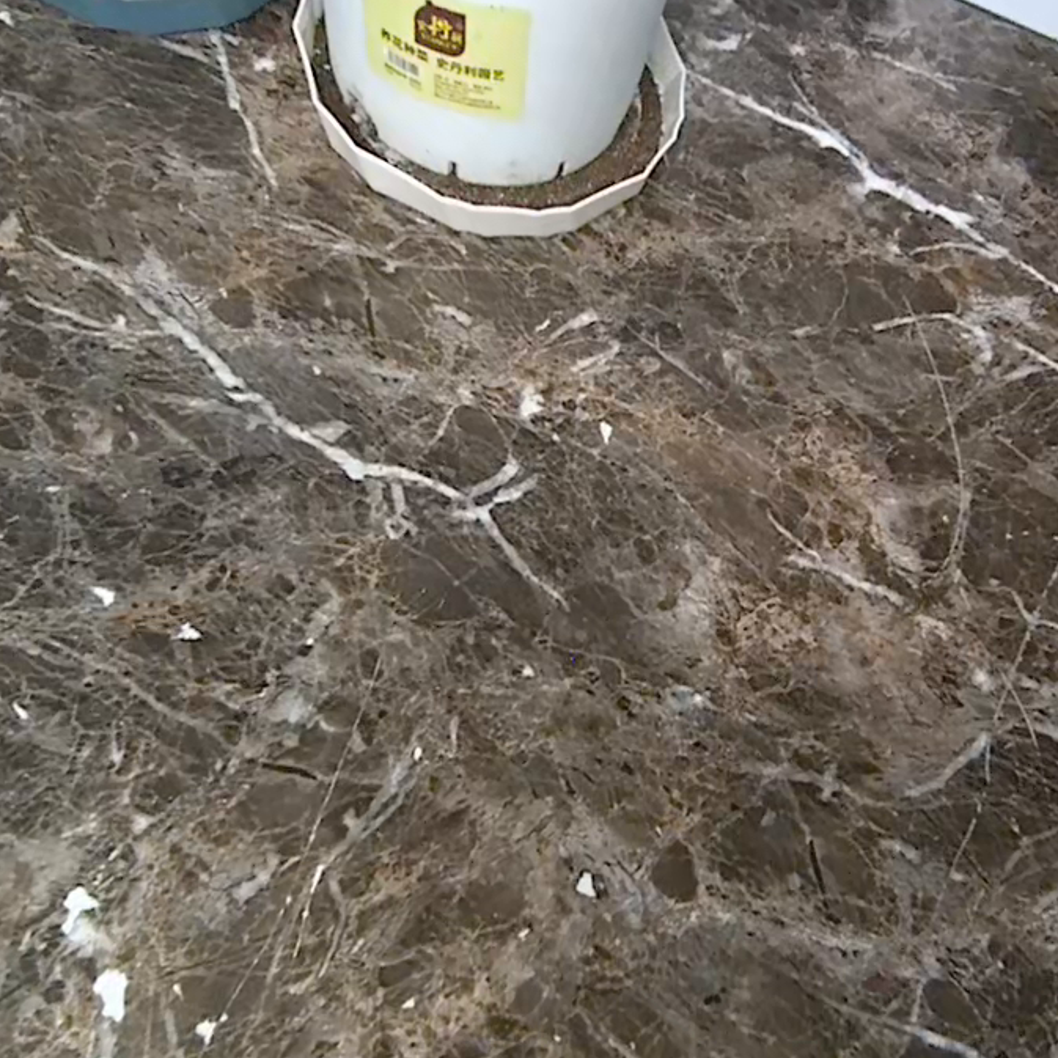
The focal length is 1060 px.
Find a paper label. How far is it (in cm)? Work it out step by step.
Location: (447, 46)
Opposite edges: (366, 15), (526, 75)
Apparent size = sqrt((526 - 366)**2 + (75 - 15)**2) = 171 px
Actual size ~ 6.1 cm
Depth = focal length * actual size / apparent size = 1060 * 6.1 / 171 = 37.8 cm
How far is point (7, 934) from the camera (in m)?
0.30
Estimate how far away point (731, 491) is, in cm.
41.4
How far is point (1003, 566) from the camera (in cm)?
42.8
